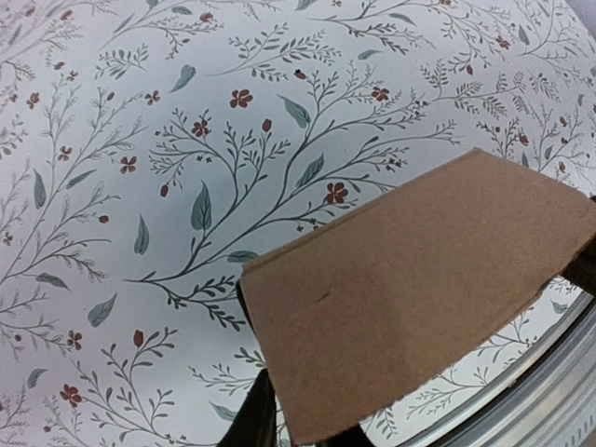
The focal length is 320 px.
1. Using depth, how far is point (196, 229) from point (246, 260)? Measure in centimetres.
The distance is about 3.8 cm.
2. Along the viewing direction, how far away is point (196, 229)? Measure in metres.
Looks like 0.198 m.
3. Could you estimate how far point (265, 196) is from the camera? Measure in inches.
About 8.1 in from the camera.
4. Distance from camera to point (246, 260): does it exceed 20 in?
no
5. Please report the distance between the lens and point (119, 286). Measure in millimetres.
Roughly 188 mm.
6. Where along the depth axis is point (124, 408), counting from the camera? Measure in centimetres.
Approximately 17.3 cm.
